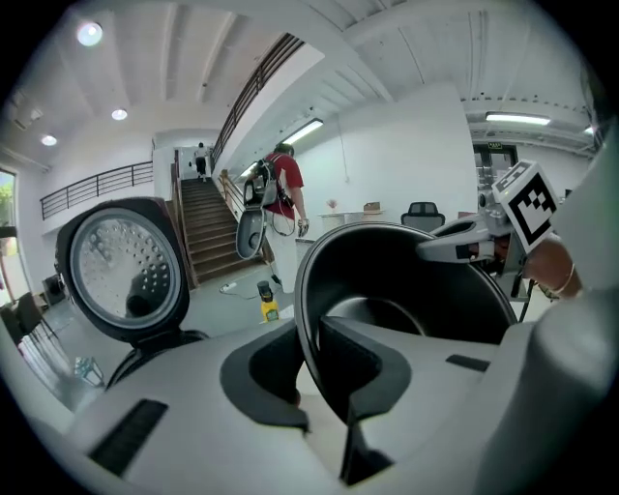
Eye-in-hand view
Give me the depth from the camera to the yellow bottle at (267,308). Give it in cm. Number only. 39.6
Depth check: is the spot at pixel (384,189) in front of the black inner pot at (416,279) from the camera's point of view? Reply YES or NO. NO
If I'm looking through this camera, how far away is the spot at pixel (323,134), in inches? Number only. 95.6
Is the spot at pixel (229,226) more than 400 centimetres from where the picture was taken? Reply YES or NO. NO
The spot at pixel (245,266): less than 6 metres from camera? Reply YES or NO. YES
